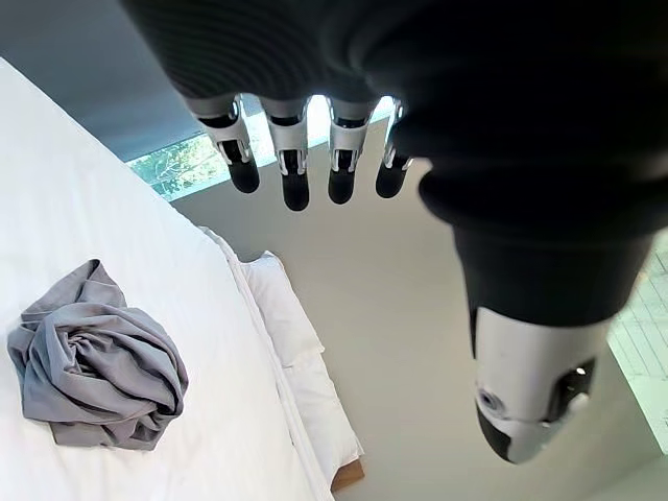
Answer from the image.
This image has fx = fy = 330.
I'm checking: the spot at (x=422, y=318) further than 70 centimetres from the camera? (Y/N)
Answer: Y
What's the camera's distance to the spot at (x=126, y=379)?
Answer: It's 33.0 centimetres away.
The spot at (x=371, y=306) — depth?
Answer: Looks like 156.5 centimetres.
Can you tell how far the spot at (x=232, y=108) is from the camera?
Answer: I'd say 10.5 centimetres.
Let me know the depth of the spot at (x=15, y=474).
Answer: I'd estimate 24.1 centimetres.
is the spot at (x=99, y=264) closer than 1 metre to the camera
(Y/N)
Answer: Y
